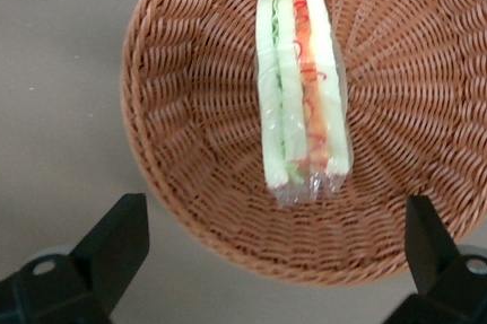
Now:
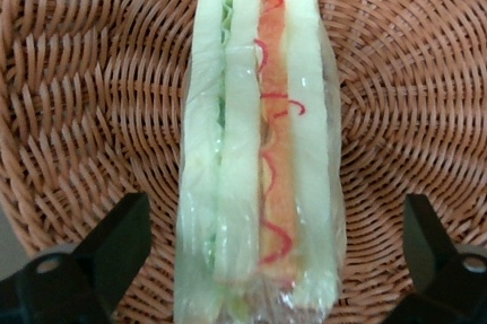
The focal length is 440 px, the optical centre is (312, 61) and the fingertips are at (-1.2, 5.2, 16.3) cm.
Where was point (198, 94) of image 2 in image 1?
[265, 71]
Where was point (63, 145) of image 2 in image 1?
[167, 118]
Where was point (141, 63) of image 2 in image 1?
[213, 64]
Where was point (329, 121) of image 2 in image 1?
[340, 82]
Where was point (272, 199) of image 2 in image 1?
[312, 122]
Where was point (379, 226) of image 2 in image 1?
[375, 167]
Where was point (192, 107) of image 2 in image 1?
[263, 79]
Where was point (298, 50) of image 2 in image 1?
[320, 45]
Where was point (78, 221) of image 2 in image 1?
[178, 168]
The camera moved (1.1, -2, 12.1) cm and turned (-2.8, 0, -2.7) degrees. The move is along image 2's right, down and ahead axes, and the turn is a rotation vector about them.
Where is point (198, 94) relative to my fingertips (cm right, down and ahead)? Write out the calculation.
In image 1: (265, 71)
Lens distortion: small
Corrected for the turn = (265, 71) rotated by (2.8, 0, 2.7) degrees = (265, 47)
Parallax in x = 265 - 198 = 67 px
Pixels from centre = 265 - 312 = -47 px
Depth = (focal length * move right - pixels from centre * move ahead) / parallax = (440 * 1.1 - (-47) * 12.1) / 67 = (484 - (-568.7)) / 67 = 1052.7 / 67 = 15.7 cm
Right of the camera = (x - centre x) * depth / focal length = (198 - 312) * 15.7 / 440 = -4.1 cm
Down from the camera = (y - centre y) * depth / focal length = (94 - 61) * 15.7 / 440 = 1.2 cm
Offset = (right, down, depth) - fingertips = (-4.1, 1.2, 15.7) - (-1.2, 5.2, 16.3) = (-2.9, -4.0, -0.6) cm
Would closing now pinch that exact spot? no
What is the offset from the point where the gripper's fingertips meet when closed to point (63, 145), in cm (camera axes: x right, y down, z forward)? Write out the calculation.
In image 1: (167, 118)
Lens distortion: small
Corrected for the turn = (167, 118) rotated by (2.8, 0, 2.7) degrees = (166, 89)
Parallax in x = 166 - 63 = 103 px
Pixels from centre = 166 - 312 = -146 px
Depth = (focal length * move right - pixels from centre * move ahead) / parallax = (440 * 1.1 - (-146) * 12.1) / 103 = (484 - (-1766.6)) / 103 = 2250.6 / 103 = 21.9 cm
Right of the camera = (x - centre x) * depth / focal length = (63 - 312) * 21.9 / 440 = -12.4 cm
Down from the camera = (y - centre y) * depth / focal length = (145 - 61) * 21.9 / 440 = 4.2 cm
Offset = (right, down, depth) - fingertips = (-12.4, 4.2, 21.9) - (-1.2, 5.2, 16.3) = (-11.2, -1.0, 5.6) cm
Would closing now pinch that exact spot? no
